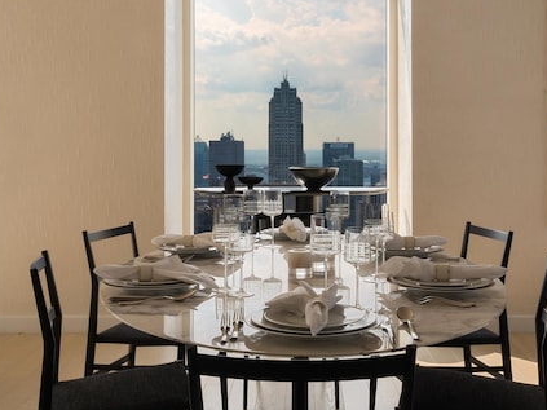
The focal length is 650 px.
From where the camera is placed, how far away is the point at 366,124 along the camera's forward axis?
4.85m

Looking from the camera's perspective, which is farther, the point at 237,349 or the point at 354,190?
the point at 354,190

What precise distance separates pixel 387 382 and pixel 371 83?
2.38 meters

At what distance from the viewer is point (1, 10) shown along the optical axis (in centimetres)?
430

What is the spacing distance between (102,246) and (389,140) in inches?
85.9

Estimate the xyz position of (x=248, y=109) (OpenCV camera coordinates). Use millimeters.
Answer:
(-186, -731, 4928)

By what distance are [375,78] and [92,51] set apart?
6.70 ft

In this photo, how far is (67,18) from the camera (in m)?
4.29

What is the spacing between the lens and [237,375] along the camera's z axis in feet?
3.73

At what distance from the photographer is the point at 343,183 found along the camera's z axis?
16.1ft

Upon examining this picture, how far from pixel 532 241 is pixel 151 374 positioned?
2.97 meters

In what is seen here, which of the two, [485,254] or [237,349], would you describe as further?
[485,254]

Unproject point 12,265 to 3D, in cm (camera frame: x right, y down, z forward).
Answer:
(-174, 40, 439)

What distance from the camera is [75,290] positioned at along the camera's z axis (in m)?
4.37

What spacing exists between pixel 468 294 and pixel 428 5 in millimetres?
2759

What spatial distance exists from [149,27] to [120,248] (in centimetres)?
147

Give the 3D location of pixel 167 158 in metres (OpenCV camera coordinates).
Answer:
(-0.71, -0.32, 4.39)

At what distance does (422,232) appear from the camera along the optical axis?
421cm

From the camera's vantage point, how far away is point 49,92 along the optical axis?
4.32 meters

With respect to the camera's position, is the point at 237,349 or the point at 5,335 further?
the point at 5,335

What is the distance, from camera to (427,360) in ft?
11.9
